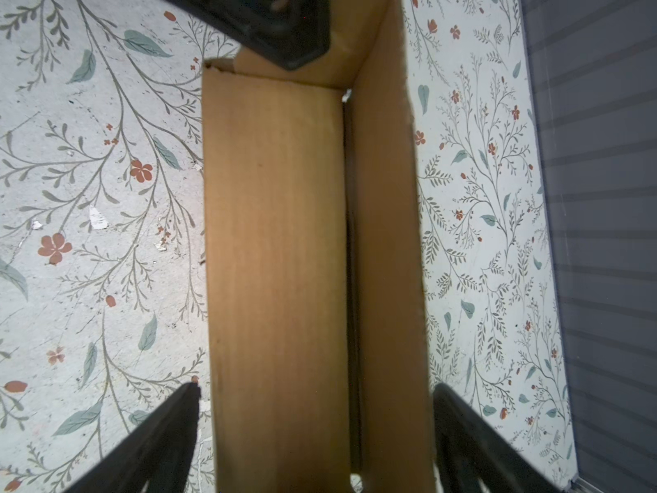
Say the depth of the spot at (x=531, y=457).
Approximately 46.0 cm.
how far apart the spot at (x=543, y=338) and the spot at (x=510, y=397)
Approximately 11.0 cm.
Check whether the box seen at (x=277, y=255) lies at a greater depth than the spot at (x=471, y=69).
No.
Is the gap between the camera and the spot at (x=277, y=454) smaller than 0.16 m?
Yes.
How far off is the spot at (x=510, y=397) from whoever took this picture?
Approximately 42.8 cm.
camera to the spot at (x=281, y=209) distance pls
Approximately 9.7 cm.
